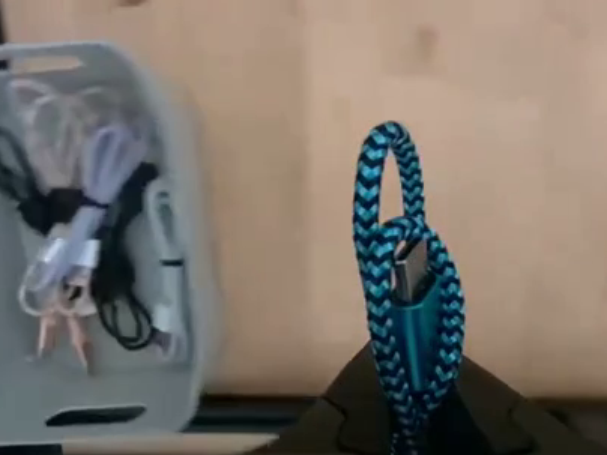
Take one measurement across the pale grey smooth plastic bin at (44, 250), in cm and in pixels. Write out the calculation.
Actual size ≈ 20.7 cm
Edge pixels: (25, 45), (63, 441)
Apparent size = √((63 - 25)² + (441 - 45)²) = 398 px
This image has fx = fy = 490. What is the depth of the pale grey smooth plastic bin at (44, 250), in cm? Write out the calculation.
Depth = focal length × actual size / apparent size = 490 × 20.7 / 398 = 25.5 cm
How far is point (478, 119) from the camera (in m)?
0.297
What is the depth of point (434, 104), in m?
0.297
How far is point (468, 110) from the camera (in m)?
0.296
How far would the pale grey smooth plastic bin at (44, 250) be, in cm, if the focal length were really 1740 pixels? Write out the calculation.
Depth = focal length × actual size / apparent size = 1740 × 20.7 / 398 = 90.5 cm
